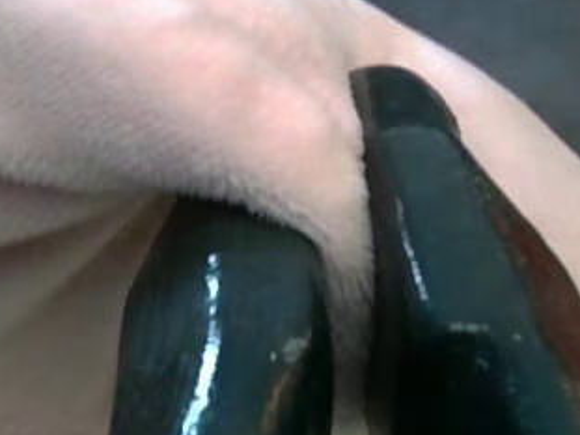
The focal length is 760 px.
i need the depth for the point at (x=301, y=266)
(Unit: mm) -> 59 mm.
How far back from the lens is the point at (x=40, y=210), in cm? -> 6.8 cm.
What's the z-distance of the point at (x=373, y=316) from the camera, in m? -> 0.064 m.
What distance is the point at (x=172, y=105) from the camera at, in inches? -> 2.4 in.
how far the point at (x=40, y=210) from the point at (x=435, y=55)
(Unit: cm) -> 6.6 cm.
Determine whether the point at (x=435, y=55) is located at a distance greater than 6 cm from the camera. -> Yes.
